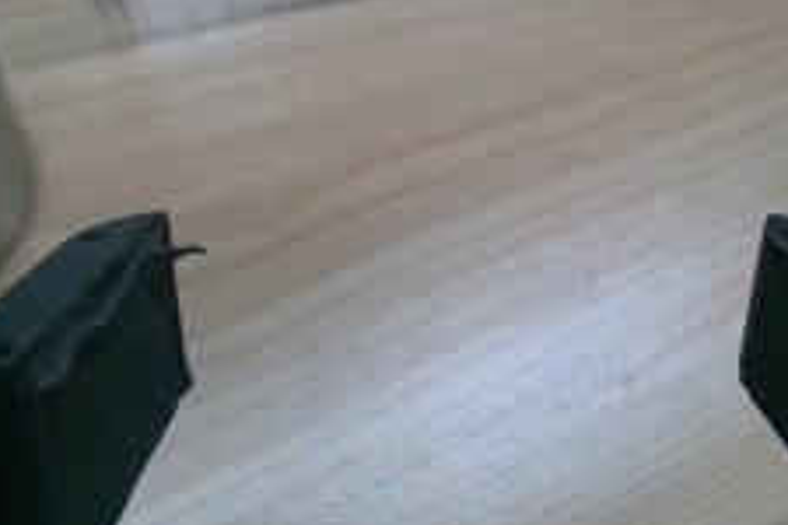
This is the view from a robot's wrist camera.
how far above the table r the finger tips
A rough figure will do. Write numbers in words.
five centimetres

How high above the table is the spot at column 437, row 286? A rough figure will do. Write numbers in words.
zero centimetres

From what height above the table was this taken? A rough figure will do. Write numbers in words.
fourteen centimetres

